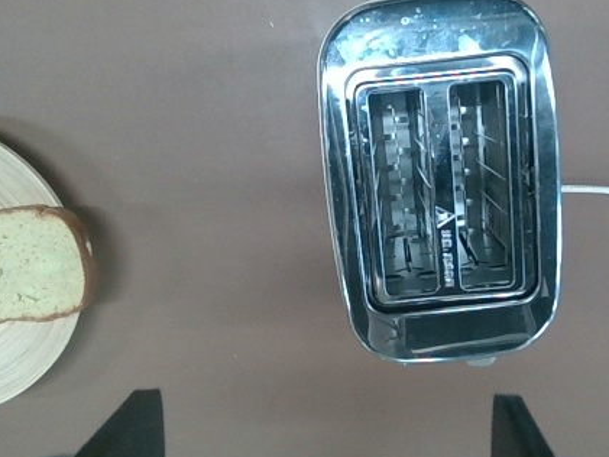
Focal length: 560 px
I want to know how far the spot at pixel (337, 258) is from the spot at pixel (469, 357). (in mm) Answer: Approximately 119 mm.
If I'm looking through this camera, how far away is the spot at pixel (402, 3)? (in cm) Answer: That's 34.1 cm.
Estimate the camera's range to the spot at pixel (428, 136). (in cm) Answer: The spot at pixel (428, 136) sits about 35.6 cm away.
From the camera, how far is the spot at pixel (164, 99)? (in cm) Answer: Its depth is about 55.6 cm.
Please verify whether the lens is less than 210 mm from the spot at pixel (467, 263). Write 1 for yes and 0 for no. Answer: 0
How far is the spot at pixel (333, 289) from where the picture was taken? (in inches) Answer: The depth is 22.8 in.
